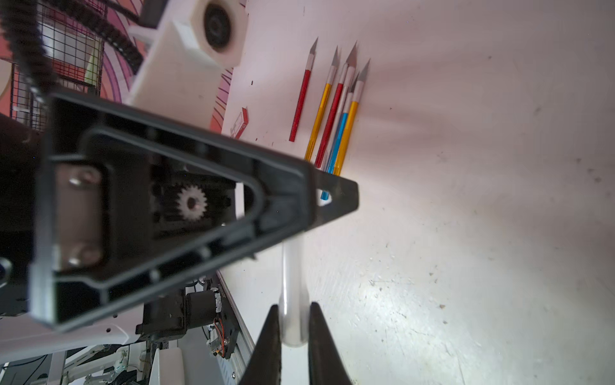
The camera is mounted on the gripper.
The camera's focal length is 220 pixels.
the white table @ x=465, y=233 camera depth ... 0.151 meters
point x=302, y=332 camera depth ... 0.079 meters
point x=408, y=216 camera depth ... 0.183 meters
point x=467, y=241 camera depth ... 0.150 meters
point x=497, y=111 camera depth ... 0.145 meters
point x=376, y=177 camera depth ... 0.211 meters
